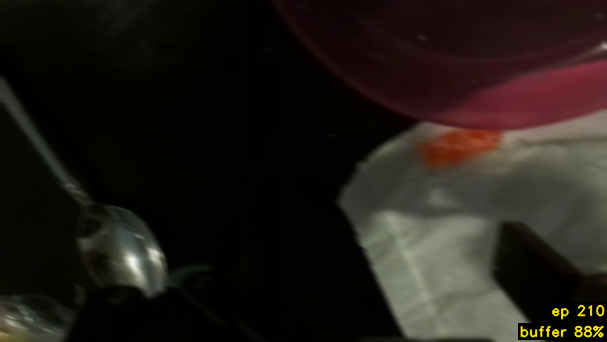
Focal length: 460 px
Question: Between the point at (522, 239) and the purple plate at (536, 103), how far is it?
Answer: 0.061 meters

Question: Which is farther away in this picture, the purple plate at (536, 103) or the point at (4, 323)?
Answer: The point at (4, 323)

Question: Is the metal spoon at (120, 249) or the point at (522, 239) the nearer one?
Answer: The point at (522, 239)

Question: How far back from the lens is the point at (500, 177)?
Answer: 0.204 meters

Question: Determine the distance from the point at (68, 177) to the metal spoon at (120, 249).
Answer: 0.038 meters

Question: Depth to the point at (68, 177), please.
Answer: 0.186 meters

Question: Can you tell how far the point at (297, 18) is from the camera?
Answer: 0.150 meters

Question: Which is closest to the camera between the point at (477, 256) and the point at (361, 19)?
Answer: The point at (361, 19)

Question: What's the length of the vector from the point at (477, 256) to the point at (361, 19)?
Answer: 0.130 meters

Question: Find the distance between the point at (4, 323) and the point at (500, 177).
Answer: 0.237 meters

